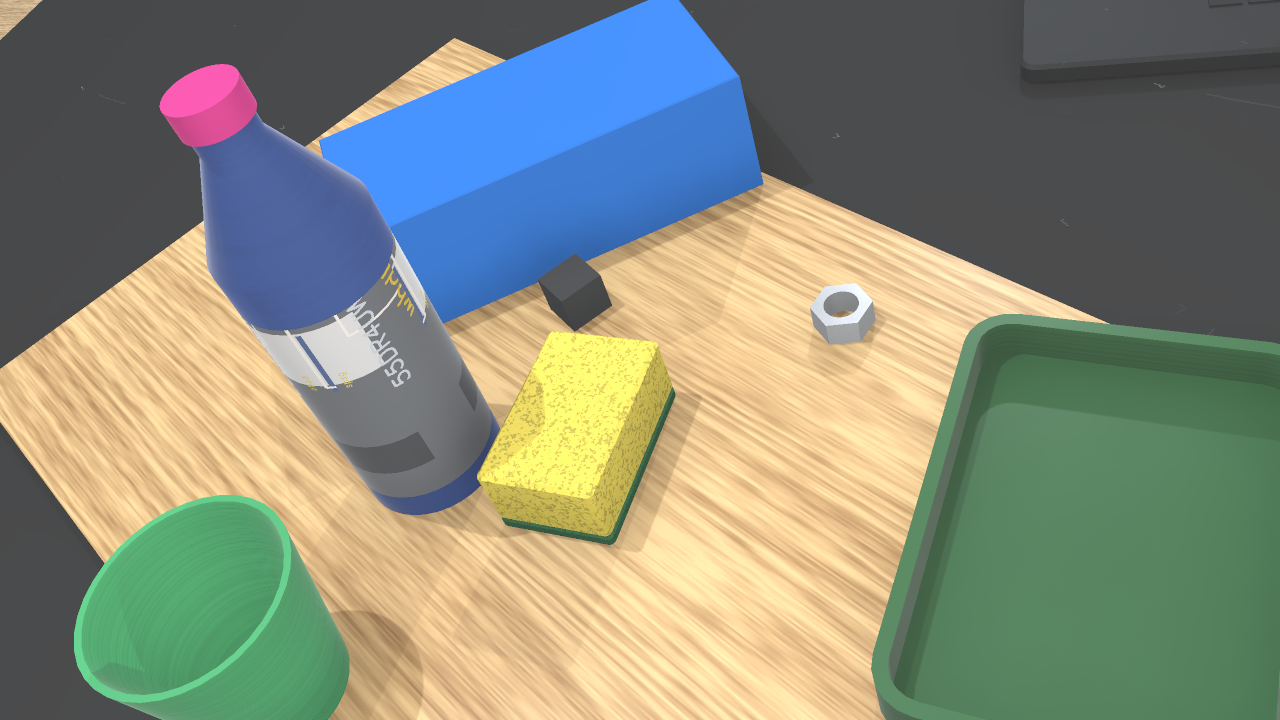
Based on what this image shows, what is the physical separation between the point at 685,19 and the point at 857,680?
1.201 feet

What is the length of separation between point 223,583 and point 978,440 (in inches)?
12.94

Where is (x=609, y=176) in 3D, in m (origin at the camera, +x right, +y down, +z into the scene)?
(-0.016, -0.095, 0.595)

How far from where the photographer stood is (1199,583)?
423mm

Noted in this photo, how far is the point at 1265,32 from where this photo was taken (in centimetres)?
59.8

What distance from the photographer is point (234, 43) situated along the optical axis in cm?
90.7

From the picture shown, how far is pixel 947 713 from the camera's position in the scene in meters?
0.395

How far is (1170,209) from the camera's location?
0.552m

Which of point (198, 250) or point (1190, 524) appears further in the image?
point (198, 250)

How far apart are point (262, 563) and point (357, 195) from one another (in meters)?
0.165

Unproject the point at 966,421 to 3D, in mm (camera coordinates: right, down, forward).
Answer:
(141, 27, 495)

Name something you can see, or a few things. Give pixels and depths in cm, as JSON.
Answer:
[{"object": "bottle", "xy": [332, 300], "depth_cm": 44.0}, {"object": "box", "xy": [556, 154], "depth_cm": 57.6}]

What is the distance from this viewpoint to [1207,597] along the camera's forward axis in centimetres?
41.9

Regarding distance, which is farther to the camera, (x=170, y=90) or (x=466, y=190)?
(x=466, y=190)

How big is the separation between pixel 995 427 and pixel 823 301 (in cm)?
10.3

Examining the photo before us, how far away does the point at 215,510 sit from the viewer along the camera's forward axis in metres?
0.470

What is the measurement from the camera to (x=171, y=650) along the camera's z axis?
0.481m

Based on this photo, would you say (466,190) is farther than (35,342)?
No
